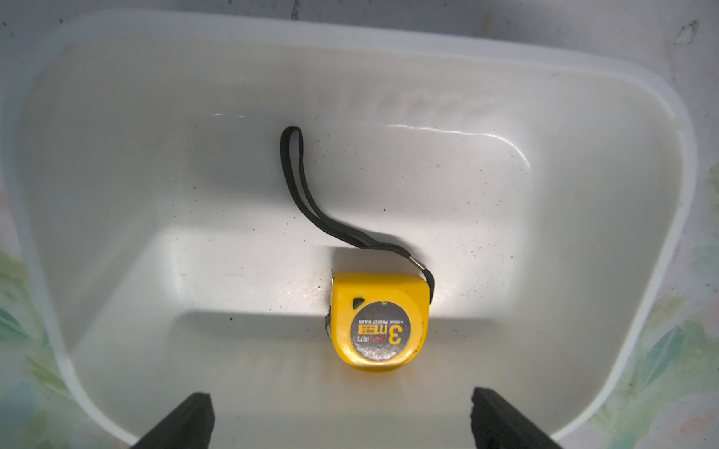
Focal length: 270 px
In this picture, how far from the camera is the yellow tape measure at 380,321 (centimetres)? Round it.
15 cm

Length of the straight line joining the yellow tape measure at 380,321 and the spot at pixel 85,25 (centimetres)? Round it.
16 cm

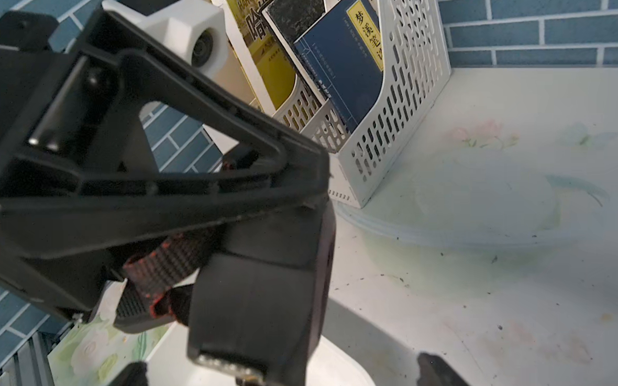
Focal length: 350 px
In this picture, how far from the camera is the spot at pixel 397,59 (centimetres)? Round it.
45 cm

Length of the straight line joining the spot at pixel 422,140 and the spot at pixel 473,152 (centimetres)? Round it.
7 cm

